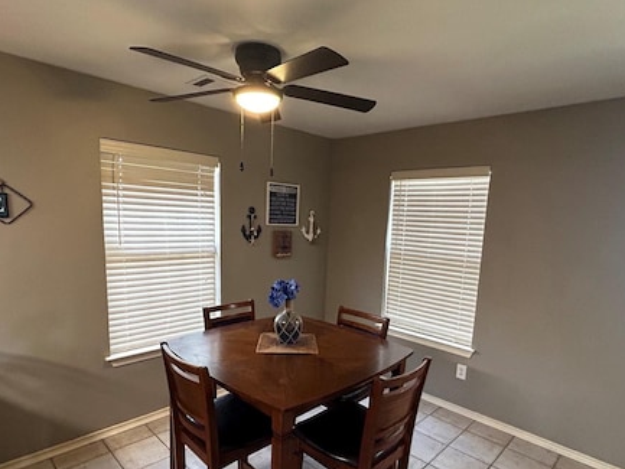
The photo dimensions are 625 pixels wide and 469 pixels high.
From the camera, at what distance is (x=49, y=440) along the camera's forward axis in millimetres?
2195

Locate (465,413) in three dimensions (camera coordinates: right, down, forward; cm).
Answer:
(125, 148, 292)

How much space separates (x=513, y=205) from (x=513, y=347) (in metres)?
1.04

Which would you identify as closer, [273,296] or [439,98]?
[273,296]

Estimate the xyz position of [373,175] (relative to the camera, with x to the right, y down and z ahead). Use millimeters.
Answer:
(564, -525, 3589)

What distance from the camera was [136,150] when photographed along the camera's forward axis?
2556mm

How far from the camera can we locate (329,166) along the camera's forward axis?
3930mm

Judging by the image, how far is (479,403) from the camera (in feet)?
9.39

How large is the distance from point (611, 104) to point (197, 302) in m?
3.10

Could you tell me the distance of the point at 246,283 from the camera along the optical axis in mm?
3241

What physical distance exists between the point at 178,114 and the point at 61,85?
709 mm

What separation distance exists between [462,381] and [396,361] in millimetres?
1449

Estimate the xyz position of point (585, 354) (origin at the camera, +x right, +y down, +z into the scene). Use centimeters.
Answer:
(180, 80, 241)

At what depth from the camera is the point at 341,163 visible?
3.85 metres

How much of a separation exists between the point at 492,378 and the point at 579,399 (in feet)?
1.81

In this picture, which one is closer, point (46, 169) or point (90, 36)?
point (90, 36)

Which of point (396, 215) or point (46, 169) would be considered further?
point (396, 215)

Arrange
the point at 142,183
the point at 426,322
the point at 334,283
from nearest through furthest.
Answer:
the point at 142,183 < the point at 426,322 < the point at 334,283

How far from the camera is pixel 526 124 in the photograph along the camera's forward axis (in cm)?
272

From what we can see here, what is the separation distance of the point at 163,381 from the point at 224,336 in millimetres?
968

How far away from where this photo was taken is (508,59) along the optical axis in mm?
1955

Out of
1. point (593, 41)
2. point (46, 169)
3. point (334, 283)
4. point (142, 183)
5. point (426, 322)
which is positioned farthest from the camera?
point (334, 283)

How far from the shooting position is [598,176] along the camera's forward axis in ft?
7.94
